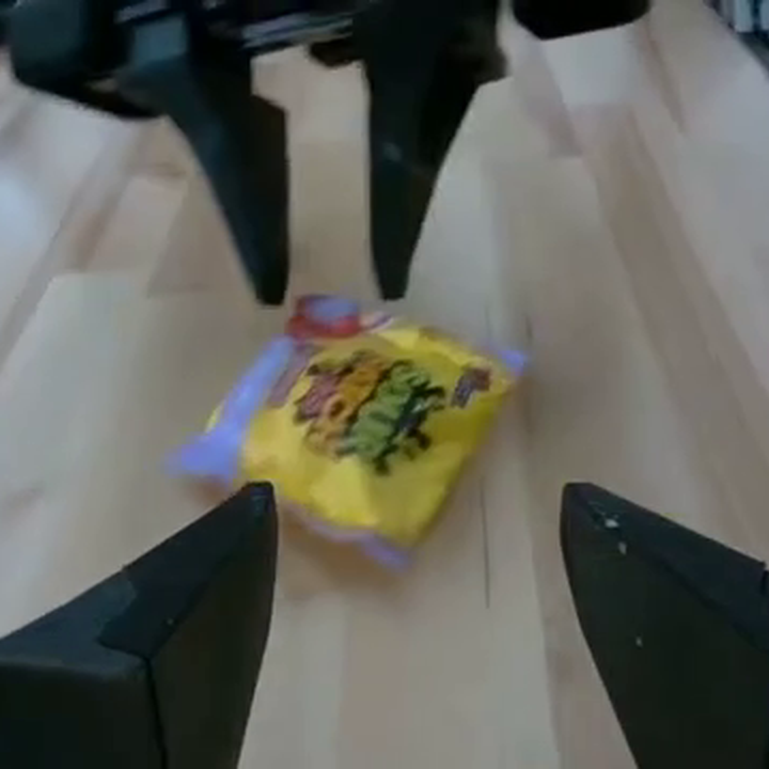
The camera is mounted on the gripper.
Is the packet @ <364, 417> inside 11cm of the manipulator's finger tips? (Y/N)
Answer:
Y
